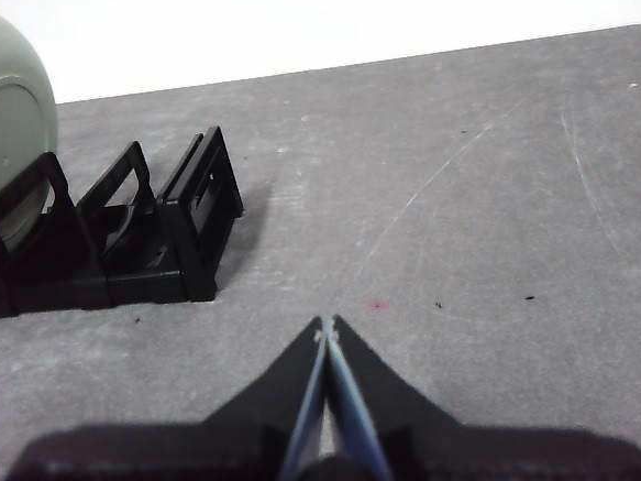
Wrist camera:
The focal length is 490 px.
- The point at (363, 394) vs the point at (426, 98), which is nearer the lens?
= point at (363, 394)
- Tell me the distance from the viewpoint to the point at (242, 290). I need it in cm. Number only.
= 34.6
- Of the point at (574, 177) and the point at (487, 423), which sits deeper in the scene?
= point at (574, 177)
